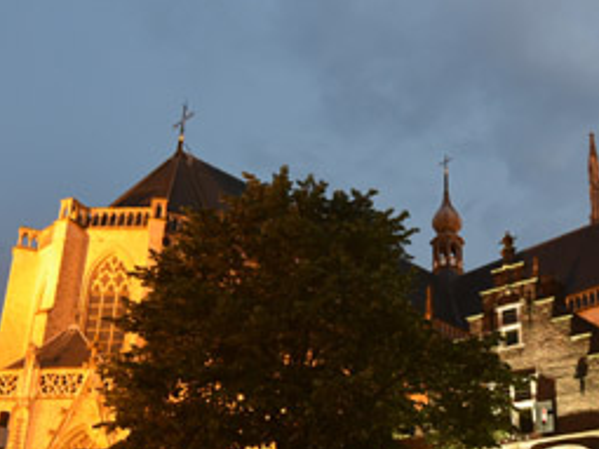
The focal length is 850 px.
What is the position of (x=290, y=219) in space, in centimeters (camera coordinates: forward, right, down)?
(1602, -13, -6)

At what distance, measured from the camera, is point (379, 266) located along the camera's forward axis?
16.2m

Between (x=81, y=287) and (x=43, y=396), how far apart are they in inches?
315

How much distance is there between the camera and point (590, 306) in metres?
45.9

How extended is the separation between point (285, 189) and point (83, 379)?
16441 millimetres

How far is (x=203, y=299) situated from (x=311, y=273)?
201 centimetres

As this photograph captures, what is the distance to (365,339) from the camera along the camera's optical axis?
1534cm

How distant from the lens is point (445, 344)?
16.4 metres

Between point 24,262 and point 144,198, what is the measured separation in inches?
241

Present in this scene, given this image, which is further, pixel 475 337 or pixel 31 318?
pixel 31 318

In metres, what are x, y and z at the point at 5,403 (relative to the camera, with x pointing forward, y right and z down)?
(30.76, -10.22, 6.34)

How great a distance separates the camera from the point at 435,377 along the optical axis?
1598 cm

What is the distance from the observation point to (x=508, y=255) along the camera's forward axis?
879 inches

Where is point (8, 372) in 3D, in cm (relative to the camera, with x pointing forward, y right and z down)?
(3174, -1041, 542)

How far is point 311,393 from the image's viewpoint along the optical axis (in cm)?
1478

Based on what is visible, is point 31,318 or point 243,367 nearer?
point 243,367

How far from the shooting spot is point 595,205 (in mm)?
62386

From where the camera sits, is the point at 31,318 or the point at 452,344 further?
the point at 31,318

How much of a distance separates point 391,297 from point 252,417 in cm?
331

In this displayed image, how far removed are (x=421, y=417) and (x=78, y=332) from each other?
76.8 feet

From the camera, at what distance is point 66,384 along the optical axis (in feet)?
102
